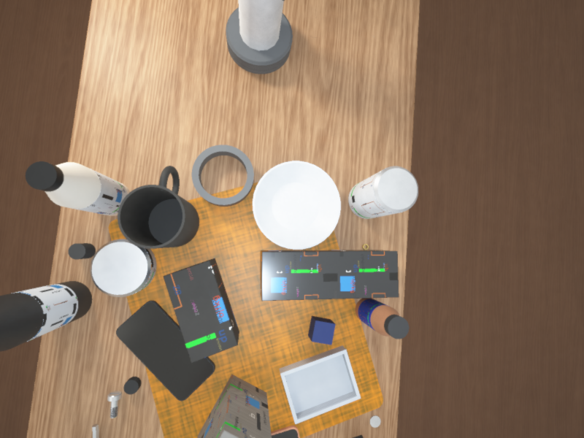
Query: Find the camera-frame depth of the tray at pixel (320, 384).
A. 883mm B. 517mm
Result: B
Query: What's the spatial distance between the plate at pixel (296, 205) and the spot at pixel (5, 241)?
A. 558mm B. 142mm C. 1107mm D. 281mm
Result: C
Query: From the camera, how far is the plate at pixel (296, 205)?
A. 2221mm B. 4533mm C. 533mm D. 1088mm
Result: C
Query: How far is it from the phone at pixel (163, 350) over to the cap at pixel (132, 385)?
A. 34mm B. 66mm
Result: B
